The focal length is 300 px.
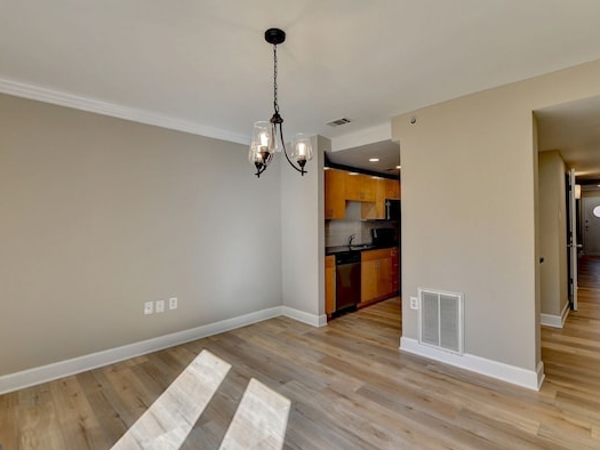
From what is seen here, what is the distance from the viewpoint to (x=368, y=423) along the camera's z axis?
2060 mm

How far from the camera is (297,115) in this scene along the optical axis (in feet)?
11.0

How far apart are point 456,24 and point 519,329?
7.96 feet

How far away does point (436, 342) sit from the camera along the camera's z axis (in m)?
3.05

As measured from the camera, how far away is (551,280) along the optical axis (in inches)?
156

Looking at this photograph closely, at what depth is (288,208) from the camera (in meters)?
4.43

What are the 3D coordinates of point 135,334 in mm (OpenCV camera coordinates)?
(-1763, 1168, 3154)

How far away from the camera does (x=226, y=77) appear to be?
8.14 ft

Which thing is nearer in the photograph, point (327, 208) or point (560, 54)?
point (560, 54)

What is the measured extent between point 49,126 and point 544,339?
5659mm

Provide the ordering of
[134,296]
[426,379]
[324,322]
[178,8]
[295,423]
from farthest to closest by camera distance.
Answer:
[324,322] → [134,296] → [426,379] → [295,423] → [178,8]

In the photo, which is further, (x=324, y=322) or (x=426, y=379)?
(x=324, y=322)

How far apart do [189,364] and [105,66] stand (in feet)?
8.99

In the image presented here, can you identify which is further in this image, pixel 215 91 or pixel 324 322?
pixel 324 322

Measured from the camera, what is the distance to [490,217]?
2.72 metres

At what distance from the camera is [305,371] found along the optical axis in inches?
110

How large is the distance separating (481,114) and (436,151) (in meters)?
0.49

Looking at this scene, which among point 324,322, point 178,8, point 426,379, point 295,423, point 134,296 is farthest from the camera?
point 324,322

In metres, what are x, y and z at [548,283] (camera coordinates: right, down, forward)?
(3.26, 0.78, 3.97)

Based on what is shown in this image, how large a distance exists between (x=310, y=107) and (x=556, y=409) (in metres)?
3.26

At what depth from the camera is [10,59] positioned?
2185 mm

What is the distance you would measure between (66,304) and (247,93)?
2603mm

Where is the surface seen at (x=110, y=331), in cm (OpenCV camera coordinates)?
(-193, 109, 299)
